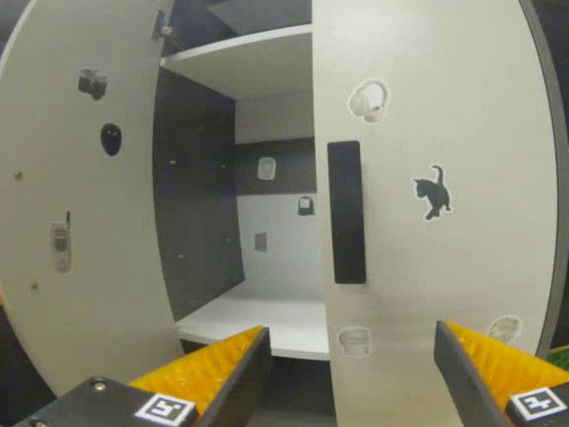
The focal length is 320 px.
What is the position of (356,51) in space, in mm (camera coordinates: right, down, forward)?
(69, -195, 288)

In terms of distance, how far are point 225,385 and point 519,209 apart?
30.1 cm

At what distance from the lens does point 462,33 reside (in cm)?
24.1

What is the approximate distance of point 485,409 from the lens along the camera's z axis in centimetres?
6.5

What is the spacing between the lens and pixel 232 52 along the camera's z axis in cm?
42.5

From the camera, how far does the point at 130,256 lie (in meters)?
0.35

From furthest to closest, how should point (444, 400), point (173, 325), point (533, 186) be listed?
point (173, 325), point (444, 400), point (533, 186)

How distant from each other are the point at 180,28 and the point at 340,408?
27.20 inches

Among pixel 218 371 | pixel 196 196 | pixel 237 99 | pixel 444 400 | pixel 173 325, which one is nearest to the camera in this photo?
pixel 218 371

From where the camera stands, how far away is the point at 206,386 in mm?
99

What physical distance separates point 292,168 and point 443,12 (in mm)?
454

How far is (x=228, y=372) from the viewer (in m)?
0.11

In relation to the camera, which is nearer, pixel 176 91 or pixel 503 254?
pixel 503 254

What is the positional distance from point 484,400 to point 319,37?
1.228 feet

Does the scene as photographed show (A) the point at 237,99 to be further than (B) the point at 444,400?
Yes

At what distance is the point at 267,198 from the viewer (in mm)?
676

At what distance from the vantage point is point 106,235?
1.048ft

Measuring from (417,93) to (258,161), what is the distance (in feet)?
1.46

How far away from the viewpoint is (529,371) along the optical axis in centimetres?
7.5

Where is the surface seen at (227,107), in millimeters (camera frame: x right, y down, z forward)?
(-131, -252, 638)

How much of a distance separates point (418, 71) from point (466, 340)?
0.28 m

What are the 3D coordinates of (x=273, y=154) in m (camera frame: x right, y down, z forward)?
(-0.025, -0.141, 0.661)
